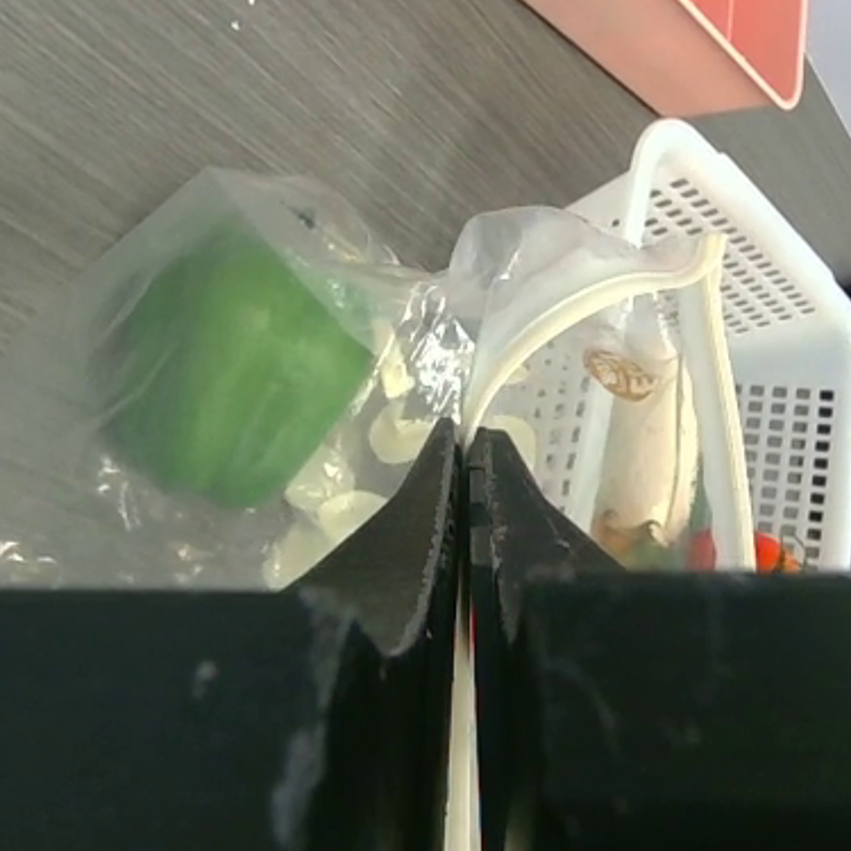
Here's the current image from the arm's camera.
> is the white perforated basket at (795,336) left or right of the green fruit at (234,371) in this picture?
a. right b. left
a. right
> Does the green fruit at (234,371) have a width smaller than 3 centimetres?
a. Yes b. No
b. No
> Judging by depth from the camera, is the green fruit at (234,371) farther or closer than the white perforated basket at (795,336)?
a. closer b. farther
a. closer
